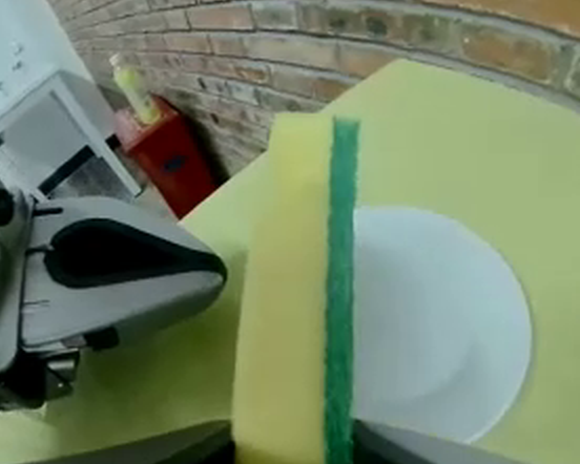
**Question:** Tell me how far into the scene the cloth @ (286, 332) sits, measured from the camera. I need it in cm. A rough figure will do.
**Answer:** Roughly 9 cm from the viewpoint.

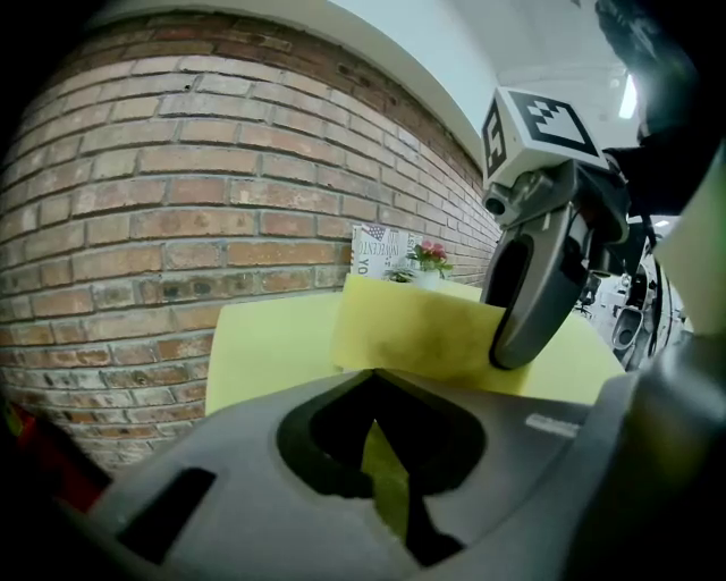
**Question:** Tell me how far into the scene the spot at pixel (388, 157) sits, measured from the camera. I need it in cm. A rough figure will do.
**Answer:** Roughly 43 cm from the viewpoint.

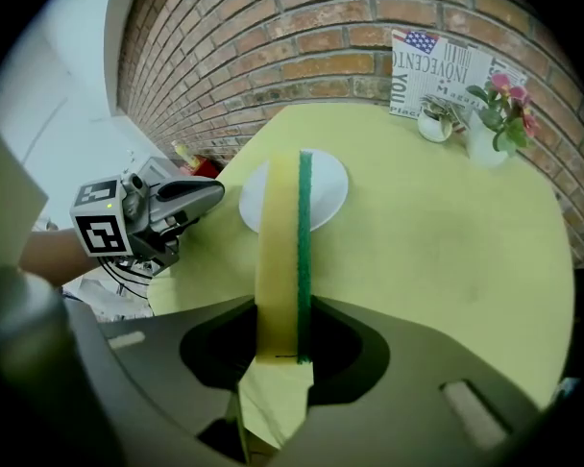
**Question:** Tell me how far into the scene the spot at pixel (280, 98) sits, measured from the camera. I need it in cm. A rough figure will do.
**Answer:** Roughly 34 cm from the viewpoint.

